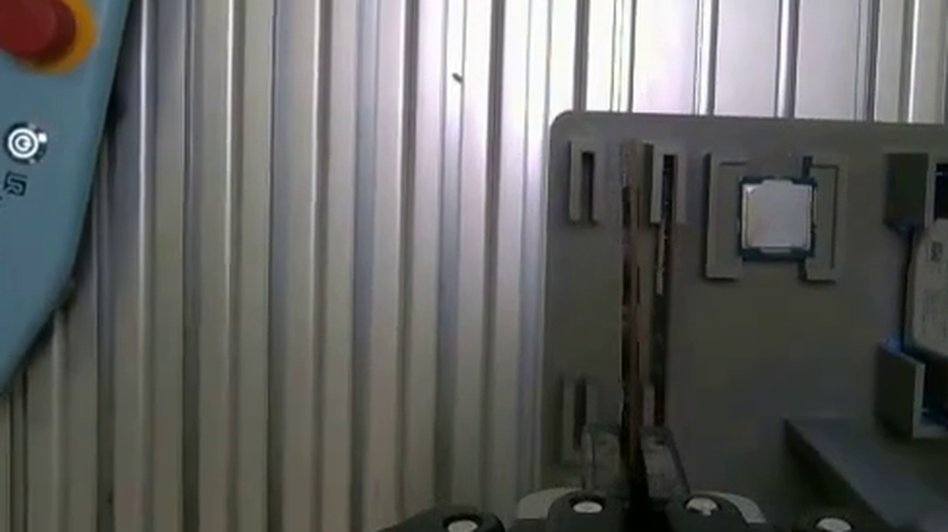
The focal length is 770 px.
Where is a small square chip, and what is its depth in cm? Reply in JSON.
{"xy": [778, 216], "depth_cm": 34.9}
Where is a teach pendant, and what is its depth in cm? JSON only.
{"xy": [30, 66], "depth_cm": 31.6}
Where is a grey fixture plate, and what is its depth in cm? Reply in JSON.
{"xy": [727, 340], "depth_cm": 36.2}
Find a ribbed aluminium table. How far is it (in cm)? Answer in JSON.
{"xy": [338, 220], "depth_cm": 35.9}
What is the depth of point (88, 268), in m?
0.354
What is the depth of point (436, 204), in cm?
36.1
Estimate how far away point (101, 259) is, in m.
0.355
